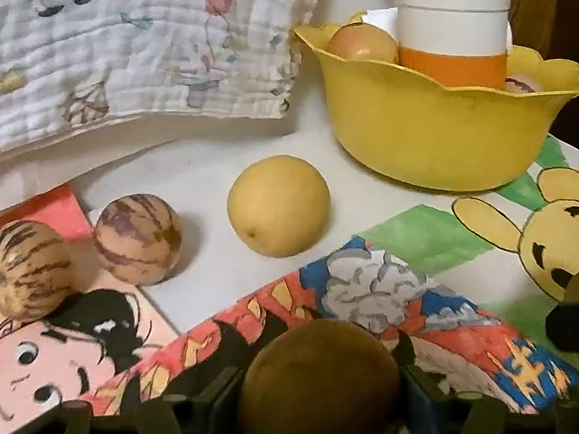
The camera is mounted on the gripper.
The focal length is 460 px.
Input: For the plain brown kiwi and the yellow round fruit at 278,204 to be equally far from the camera by moving only the yellow round fruit at 278,204, should the yellow round fruit at 278,204 go away from the camera or toward the camera?
a: away from the camera b: toward the camera
Output: b
Input: Ignoring the half of the frame that the part of the yellow bowl at 447,134 is missing from, which half remains to look at, left or right?
a: right b: left
Output: a
